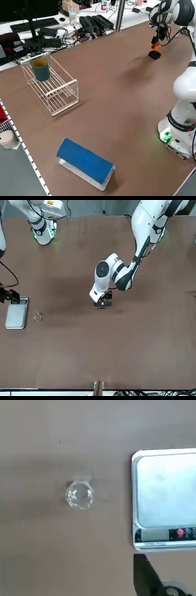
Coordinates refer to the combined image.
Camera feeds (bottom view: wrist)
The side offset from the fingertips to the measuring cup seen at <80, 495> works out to 0.009 meters to the right.
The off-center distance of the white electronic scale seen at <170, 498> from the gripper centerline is 0.181 meters to the right.
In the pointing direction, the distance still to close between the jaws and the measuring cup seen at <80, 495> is 0.322 meters.
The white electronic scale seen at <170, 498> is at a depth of 0.442 meters.
